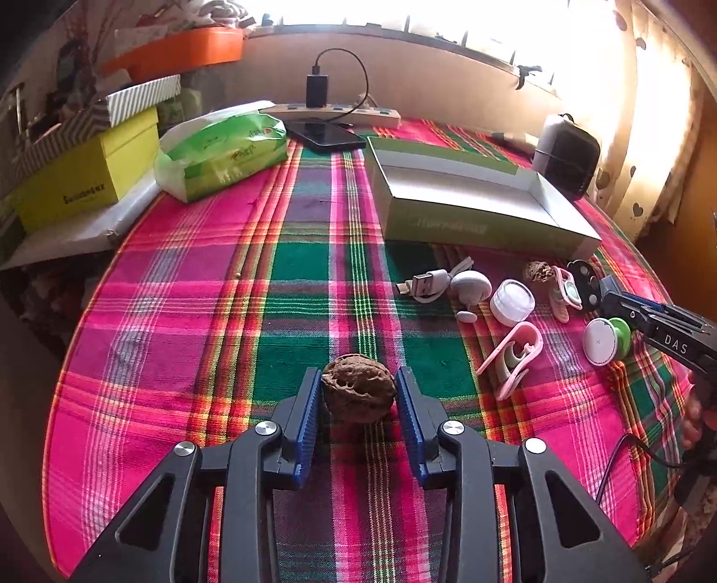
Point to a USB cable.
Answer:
(426, 283)

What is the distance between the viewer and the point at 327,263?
0.589 ft

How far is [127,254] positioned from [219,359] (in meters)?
0.144

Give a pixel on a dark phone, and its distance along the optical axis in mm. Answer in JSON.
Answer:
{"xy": [327, 135], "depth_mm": 327}

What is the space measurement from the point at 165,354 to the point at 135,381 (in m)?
0.026

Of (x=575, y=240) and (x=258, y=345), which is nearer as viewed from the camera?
(x=258, y=345)

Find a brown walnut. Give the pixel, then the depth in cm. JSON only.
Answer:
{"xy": [359, 395], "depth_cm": 10.3}

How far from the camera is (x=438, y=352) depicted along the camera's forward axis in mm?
145

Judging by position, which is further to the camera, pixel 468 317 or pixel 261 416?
pixel 468 317

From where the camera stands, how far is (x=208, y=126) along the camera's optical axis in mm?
195

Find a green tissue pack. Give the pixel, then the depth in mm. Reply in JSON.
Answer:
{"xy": [220, 153], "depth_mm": 214}

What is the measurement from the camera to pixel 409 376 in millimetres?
108

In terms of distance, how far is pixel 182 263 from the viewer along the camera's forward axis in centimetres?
16.7

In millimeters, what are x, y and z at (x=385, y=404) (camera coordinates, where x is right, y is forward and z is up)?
(11, 105, -40)

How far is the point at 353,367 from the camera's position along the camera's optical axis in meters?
0.111

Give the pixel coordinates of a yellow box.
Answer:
[85, 180]

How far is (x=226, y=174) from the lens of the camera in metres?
0.222

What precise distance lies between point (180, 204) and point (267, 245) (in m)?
0.124

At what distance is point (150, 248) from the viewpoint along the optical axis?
174 millimetres

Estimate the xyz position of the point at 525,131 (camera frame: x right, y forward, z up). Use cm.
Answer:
(45.7, 53.9, 47.4)

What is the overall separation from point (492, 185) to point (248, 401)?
1.141ft

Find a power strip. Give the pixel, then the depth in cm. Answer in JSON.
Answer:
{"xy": [332, 112], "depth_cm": 39.6}
